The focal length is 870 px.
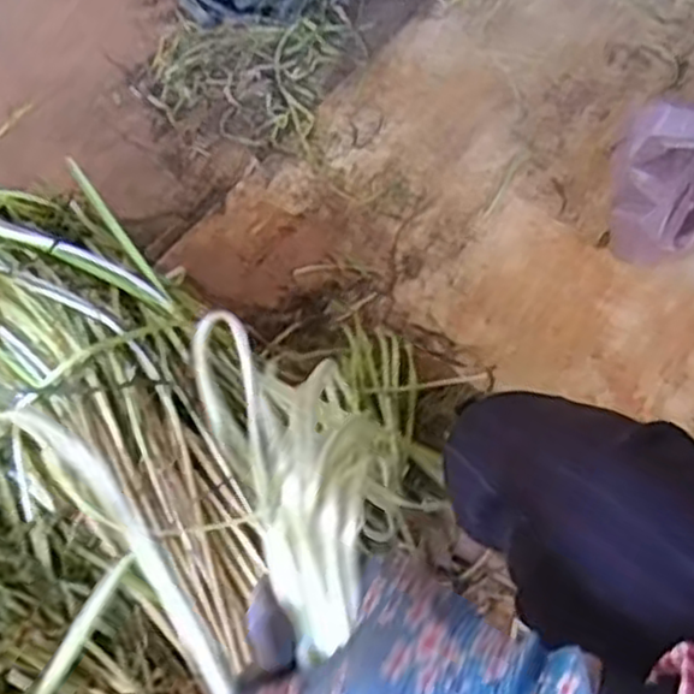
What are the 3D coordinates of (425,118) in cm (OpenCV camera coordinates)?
(9.2, -26.3, 100.1)

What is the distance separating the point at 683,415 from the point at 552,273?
7.65 inches

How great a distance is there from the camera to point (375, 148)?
987 mm

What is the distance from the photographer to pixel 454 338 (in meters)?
0.853

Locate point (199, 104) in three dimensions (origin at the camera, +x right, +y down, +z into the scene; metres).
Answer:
(-0.169, -0.282, 1.038)

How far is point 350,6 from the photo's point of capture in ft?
3.627

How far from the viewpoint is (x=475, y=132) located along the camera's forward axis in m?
0.977

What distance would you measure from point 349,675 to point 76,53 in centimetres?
101.6

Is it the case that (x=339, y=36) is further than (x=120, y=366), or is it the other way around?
(x=339, y=36)

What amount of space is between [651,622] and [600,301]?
0.567 meters

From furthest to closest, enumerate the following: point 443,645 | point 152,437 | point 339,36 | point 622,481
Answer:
point 339,36, point 152,437, point 622,481, point 443,645

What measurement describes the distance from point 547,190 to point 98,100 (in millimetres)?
550

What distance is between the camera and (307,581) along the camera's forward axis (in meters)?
0.317

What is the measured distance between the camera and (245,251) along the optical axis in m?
0.928

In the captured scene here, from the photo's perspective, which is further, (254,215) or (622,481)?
(254,215)

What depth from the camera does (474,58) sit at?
1.032 m

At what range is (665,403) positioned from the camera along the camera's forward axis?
0.794 metres

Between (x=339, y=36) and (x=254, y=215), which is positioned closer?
(x=254, y=215)

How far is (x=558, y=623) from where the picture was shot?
35.8cm

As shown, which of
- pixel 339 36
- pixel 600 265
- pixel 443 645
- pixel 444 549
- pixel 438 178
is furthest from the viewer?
pixel 339 36

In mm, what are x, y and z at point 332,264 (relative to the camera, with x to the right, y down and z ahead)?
(-13, -86, 910)

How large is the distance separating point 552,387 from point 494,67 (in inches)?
16.76

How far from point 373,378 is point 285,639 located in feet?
1.538
